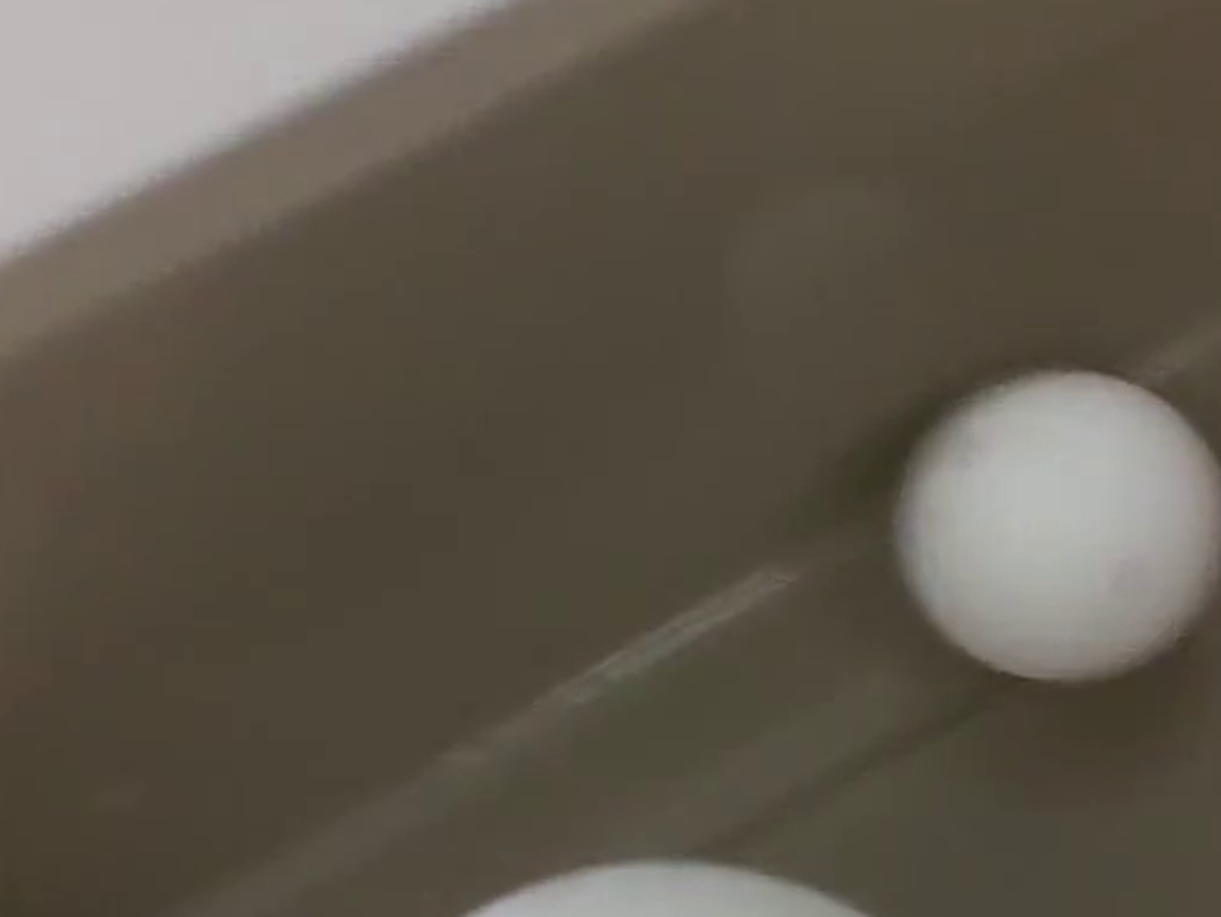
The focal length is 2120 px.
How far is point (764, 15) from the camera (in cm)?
24.4
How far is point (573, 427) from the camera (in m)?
0.268
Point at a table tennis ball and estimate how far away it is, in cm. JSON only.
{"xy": [1064, 486], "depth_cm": 27.2}
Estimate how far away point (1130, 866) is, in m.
0.280
